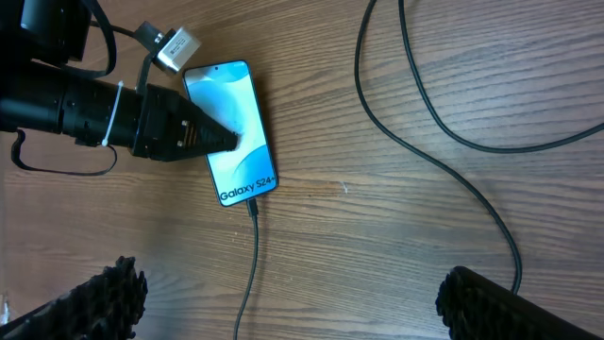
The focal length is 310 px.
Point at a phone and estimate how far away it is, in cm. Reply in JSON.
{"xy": [219, 84], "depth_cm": 35.9}
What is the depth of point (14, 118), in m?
0.246
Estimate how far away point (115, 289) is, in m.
0.079
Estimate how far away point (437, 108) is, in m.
0.305
